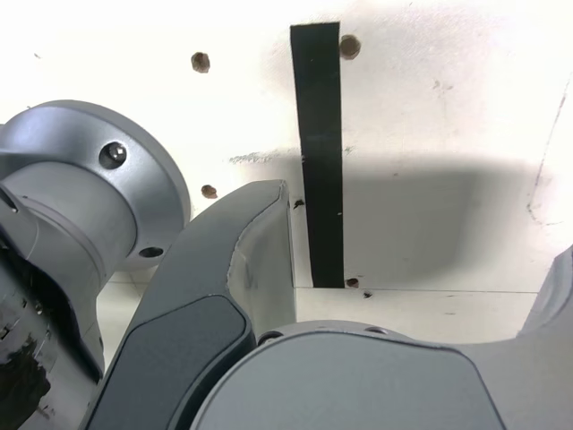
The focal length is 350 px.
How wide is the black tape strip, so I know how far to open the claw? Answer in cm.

1.9 cm

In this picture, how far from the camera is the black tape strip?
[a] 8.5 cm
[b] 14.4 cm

b

